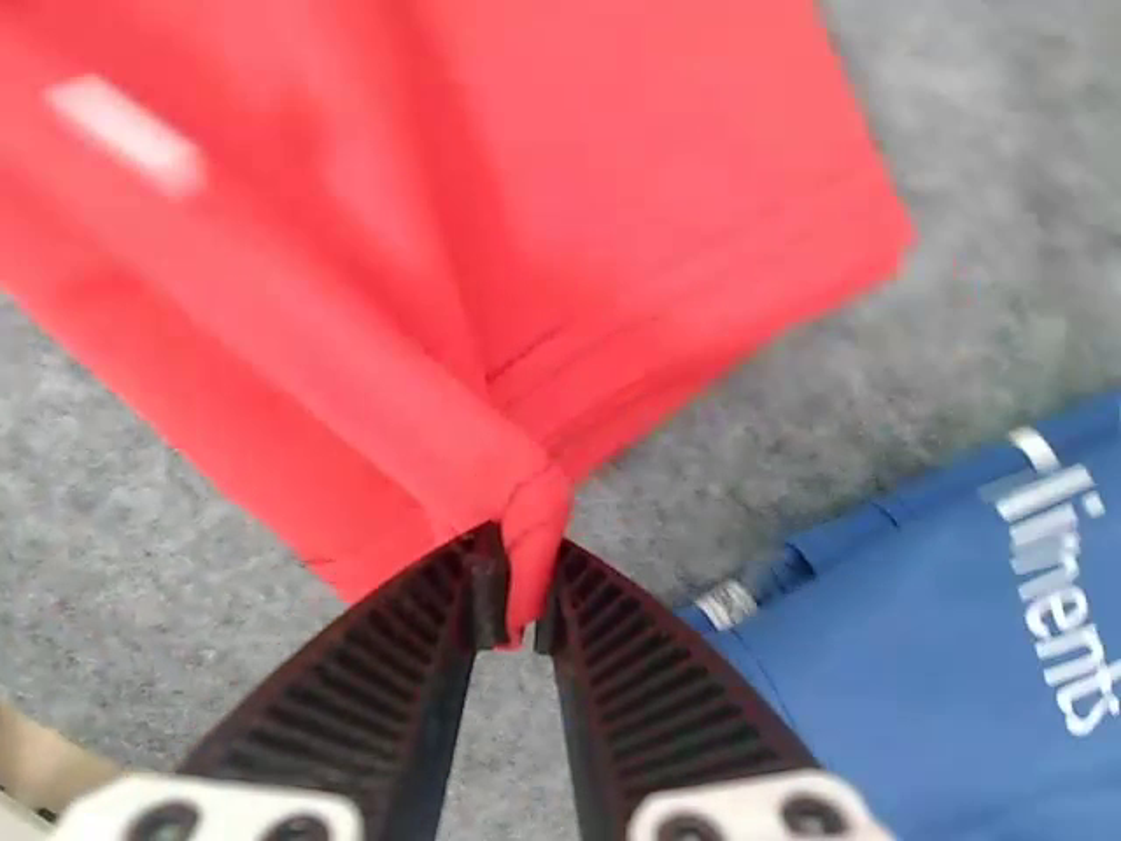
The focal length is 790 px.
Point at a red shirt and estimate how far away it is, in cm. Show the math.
Position in the image: (440, 263)
Edge pixels: (39, 322), (794, 322)
Apparent span = 794 - 39 = 755 px
Actual span ≈ 14.7 cm
Depth = focal length * actual span / apparent span = 790 * 14.7 / 755 = 15.4 cm
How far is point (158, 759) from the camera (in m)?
0.196
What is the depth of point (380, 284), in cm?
14.8
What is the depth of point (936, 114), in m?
0.157
